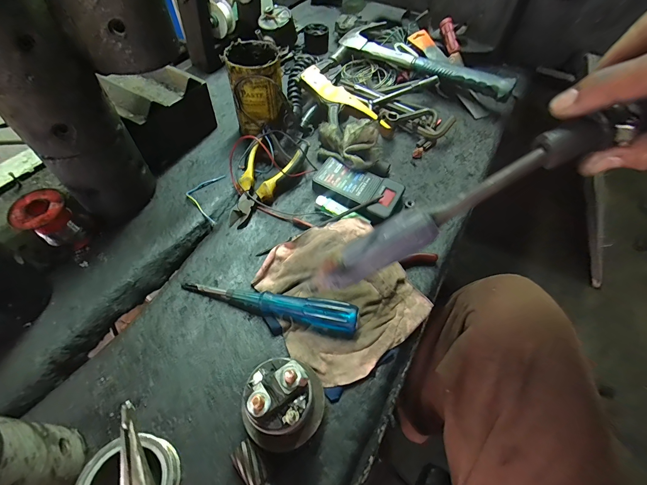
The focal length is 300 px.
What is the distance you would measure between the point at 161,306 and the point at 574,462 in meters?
0.454

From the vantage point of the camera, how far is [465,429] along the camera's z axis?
1.157 ft

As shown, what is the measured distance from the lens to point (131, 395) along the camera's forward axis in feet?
0.908

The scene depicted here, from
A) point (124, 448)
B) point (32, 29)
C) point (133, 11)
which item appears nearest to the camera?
point (124, 448)

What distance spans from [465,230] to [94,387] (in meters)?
1.416

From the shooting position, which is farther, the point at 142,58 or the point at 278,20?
the point at 278,20

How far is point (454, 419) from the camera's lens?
36.8 cm

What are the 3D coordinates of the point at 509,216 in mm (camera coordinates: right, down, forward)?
(746, -106, 1204)

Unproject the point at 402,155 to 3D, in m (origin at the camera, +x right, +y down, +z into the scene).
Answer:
(0.126, -0.139, 0.480)

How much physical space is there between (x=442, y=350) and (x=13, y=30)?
0.525 m

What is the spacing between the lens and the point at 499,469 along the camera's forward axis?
1.052 ft

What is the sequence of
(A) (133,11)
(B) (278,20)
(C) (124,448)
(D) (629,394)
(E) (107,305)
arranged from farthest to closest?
(D) (629,394), (B) (278,20), (E) (107,305), (A) (133,11), (C) (124,448)

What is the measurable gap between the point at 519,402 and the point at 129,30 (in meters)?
0.499

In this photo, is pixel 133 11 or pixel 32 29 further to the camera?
pixel 133 11

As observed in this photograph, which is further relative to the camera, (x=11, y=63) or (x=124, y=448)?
(x=11, y=63)

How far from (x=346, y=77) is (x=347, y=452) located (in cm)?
59.4

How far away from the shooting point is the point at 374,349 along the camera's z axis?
0.305 m

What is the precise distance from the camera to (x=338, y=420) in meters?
0.277

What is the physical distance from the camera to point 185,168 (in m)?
0.432

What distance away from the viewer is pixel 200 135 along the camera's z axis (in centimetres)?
46.0

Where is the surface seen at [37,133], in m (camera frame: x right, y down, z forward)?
(-0.265, -0.101, 0.277)

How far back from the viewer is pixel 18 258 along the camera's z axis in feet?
0.941

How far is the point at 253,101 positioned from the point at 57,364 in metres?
0.376
